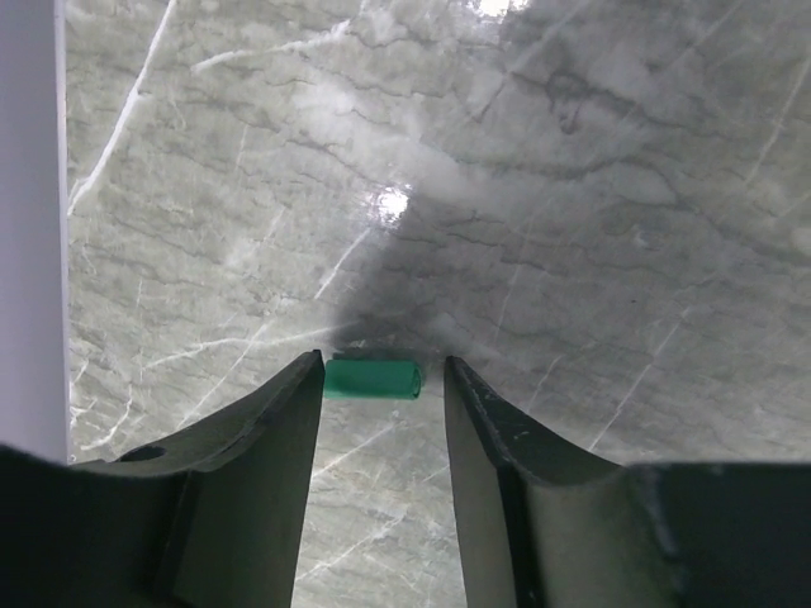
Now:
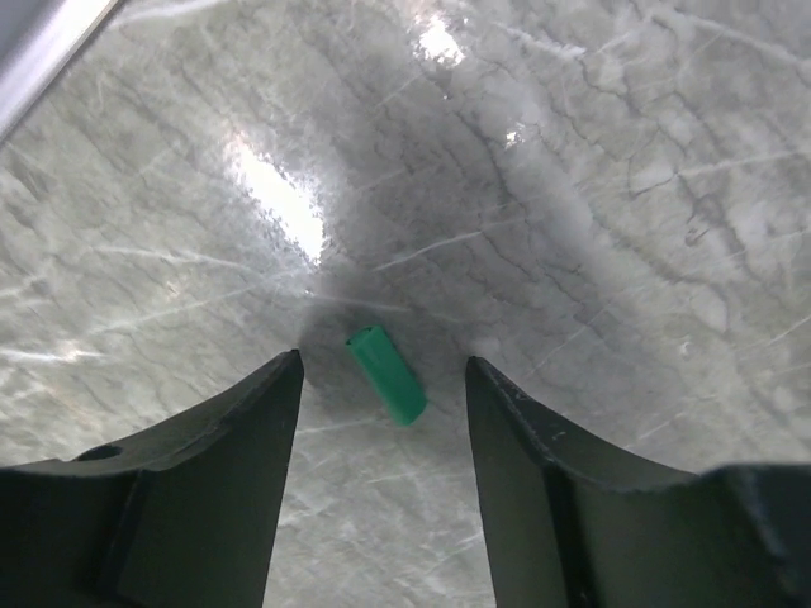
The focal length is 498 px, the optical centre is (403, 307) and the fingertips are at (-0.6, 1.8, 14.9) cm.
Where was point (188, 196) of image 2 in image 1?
[170, 305]
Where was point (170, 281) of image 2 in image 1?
[197, 371]
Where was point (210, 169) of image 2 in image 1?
[171, 278]
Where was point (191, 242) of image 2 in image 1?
[192, 336]
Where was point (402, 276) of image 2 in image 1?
[337, 295]
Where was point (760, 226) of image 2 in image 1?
[636, 70]
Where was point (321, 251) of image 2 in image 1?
[270, 303]
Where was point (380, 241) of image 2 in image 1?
[304, 273]
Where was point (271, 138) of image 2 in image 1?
[190, 235]
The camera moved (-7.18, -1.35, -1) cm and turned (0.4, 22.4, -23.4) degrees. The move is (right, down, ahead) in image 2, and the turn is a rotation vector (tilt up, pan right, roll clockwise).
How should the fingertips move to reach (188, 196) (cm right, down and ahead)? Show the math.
Match in image 1: (170, 305)
Lens distortion: small
Without the rotation = (170, 305) rotated by (-0.4, -22.4, 23.4) degrees = (-103, 137)
Parallax in x = -103 - 188 = -291 px
Pixels from centre = -103 - 403 = -506 px
Depth = (focal length * move right - pixels from centre * move ahead) / parallax = (498 * (-7.18) - (-506) * (-1)) / (-291) = (-3575.64 - 506) / (-291) = -4081.64 / (-291) = 14.0 cm
Right of the camera = (x - centre x) * depth / focal length = (188 - 403) * 14.0 / 498 = -6.0 cm
Down from the camera = (y - centre y) * depth / focal length = (196 - 307) * 14.0 / 498 = -3.1 cm
Offset = (right, down, depth) - fingertips = (-6.0, -3.1, 14.0) - (-0.6, 1.8, 14.9) = (-5.4, -4.9, -0.9) cm
Between the fingers? no
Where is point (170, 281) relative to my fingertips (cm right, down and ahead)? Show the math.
Match in image 1: (197, 371)
Lens distortion: small
Without the rotation = (197, 371) rotated by (-0.4, -22.4, 23.4) degrees = (-101, 233)
Parallax in x = -101 - 170 = -271 px
Pixels from centre = -101 - 403 = -504 px
Depth = (focal length * move right - pixels from centre * move ahead) / parallax = (498 * (-7.18) - (-504) * (-1)) / (-271) = (-3575.64 - 504) / (-271) = -4079.64 / (-271) = 15.1 cm
Right of the camera = (x - centre x) * depth / focal length = (170 - 403) * 15.1 / 498 = -7.1 cm
Down from the camera = (y - centre y) * depth / focal length = (281 - 307) * 15.1 / 498 = -0.8 cm
Offset = (right, down, depth) - fingertips = (-7.1, -0.8, 15.1) - (-0.6, 1.8, 14.9) = (-6.5, -2.6, 0.2) cm
Between the fingers? no
